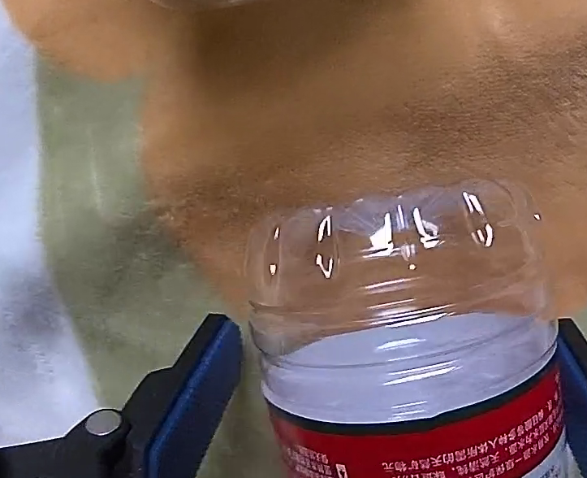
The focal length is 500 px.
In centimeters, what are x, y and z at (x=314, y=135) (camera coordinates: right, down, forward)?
(0.5, -2.7, 12.8)

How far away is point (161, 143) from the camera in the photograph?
0.132 m

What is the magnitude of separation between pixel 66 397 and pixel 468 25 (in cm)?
16.4

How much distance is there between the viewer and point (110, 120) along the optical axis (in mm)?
132

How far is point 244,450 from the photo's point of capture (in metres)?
0.139

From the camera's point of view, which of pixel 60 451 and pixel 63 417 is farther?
pixel 63 417

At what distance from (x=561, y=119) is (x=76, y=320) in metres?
0.152

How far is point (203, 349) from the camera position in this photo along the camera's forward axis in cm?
10.9

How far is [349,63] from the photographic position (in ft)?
0.409

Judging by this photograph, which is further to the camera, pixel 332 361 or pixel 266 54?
pixel 266 54

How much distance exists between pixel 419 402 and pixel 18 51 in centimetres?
14.9

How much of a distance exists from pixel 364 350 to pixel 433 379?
13mm

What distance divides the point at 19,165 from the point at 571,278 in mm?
169

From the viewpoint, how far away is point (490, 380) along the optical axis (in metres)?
0.078

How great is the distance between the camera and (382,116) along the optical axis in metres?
0.127

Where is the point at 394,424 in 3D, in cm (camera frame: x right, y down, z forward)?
(1.6, 3.1, 7.8)

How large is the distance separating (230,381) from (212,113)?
0.069 meters

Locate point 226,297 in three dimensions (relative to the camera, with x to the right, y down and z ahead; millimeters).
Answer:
(-19, 16, 135)

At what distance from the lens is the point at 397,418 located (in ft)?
0.255

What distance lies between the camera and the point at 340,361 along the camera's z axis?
8.6 cm

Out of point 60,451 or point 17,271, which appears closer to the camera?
point 60,451
